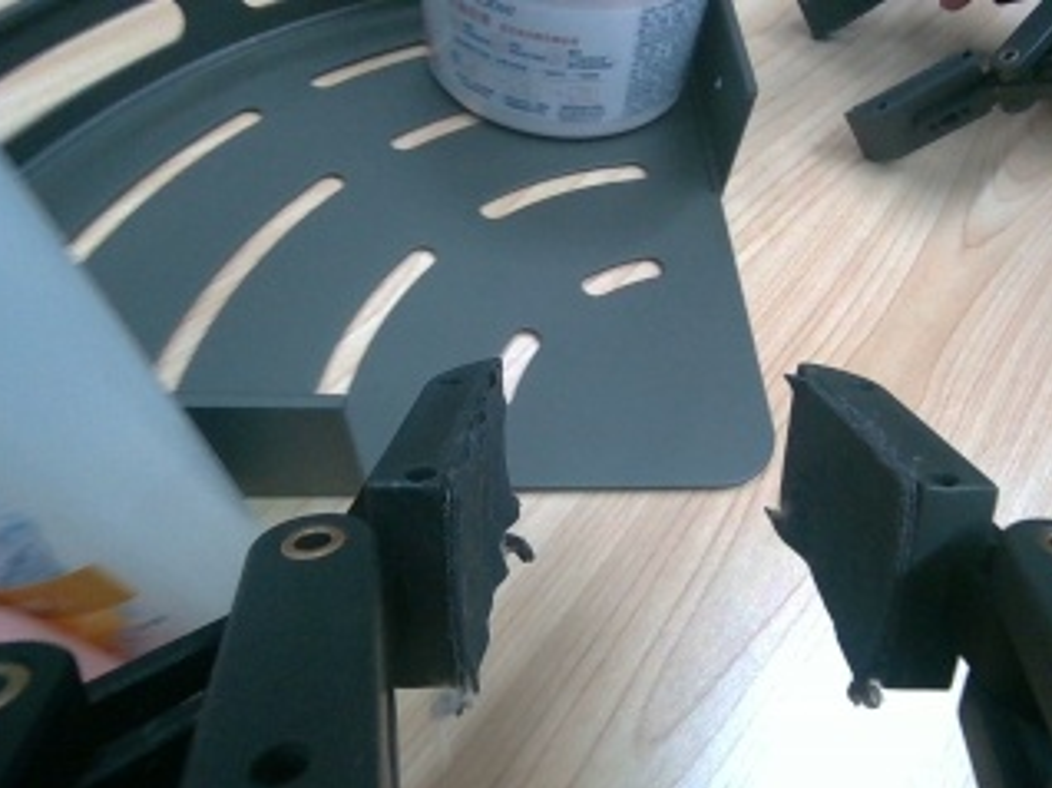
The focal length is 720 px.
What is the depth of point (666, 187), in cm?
22.9
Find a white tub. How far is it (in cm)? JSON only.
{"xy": [570, 57], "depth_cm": 20.8}
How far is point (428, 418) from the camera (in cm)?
8.8
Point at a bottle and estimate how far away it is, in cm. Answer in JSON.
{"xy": [31, 382], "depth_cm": 6.7}
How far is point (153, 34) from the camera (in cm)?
22.5
